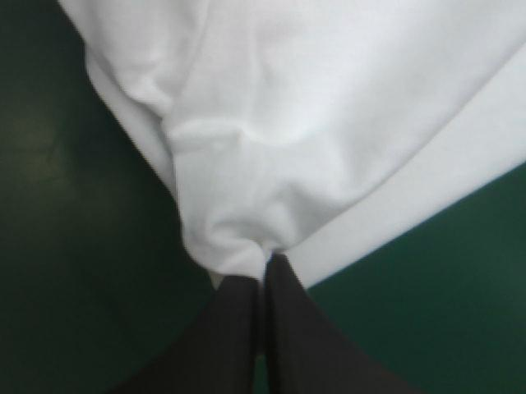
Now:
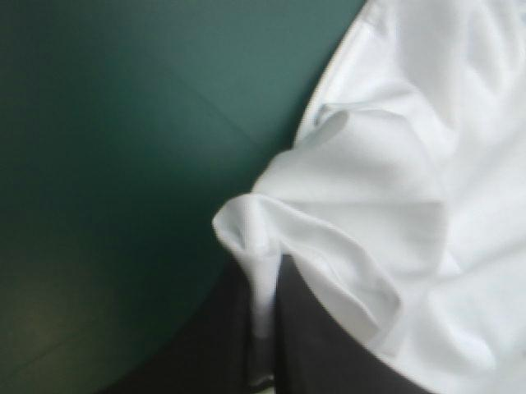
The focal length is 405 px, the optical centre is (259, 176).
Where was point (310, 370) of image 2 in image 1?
on the gripper
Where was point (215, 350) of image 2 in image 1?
on the gripper
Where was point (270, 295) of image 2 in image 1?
moved
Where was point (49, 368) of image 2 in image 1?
out of view
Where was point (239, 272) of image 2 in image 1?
on the gripper
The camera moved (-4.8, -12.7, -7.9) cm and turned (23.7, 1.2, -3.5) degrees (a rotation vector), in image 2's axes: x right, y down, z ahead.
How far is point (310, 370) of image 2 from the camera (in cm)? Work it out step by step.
In image 1: it moves with the camera, so can't triangulate
Estimated depth ≈ 6.4 cm
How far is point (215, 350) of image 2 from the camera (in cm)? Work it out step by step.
In image 1: it moves with the camera, so can't triangulate
Estimated depth ≈ 7.1 cm
